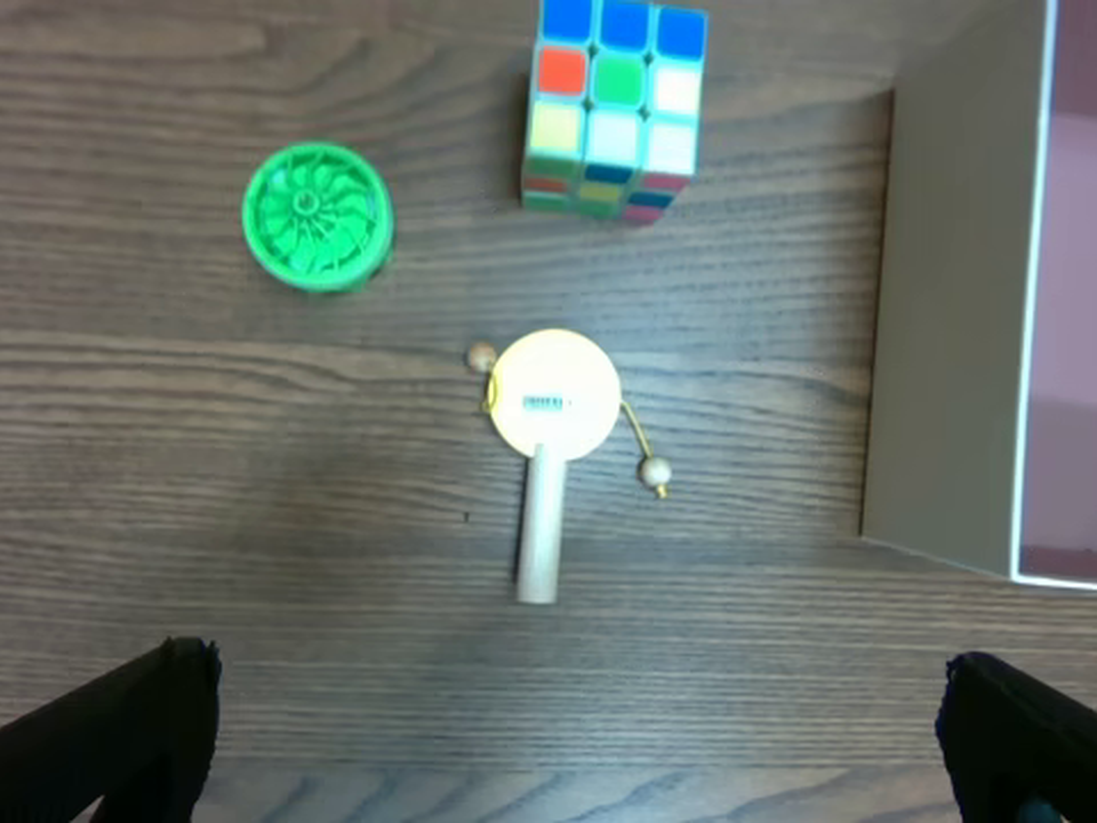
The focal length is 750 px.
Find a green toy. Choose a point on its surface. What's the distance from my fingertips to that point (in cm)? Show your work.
Where the fingertips would meet: at (576, 676), depth: about 9.5 cm
Green toy: at (318, 204), depth: about 26.0 cm
Forward = object depth - fingertip depth = 26.0 - 9.5 = 16.5 cm
Right of the fingertips: about -9.2 cm
Down from the fingertips: about -10.7 cm
Straight-line distance = sqrt(forward^2 + right^2 + down^2) = sqrt(16.5^2 + (-9.2)^2 + (-10.7)^2) = 21.7 cm
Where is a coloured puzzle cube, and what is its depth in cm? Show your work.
Location: (618, 46)
Edges: (531, 102), (697, 118)
Apparent span = sqrt((697 - 531)^2 + (118 - 102)^2) = 167 px
Real span: about 5.4 cm
Depth = focal length * real span / apparent span = 750 * 5.4 / 167 = 24.3 cm
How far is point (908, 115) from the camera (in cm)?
29.7
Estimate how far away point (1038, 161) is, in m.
0.216
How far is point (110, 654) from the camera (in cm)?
27.1
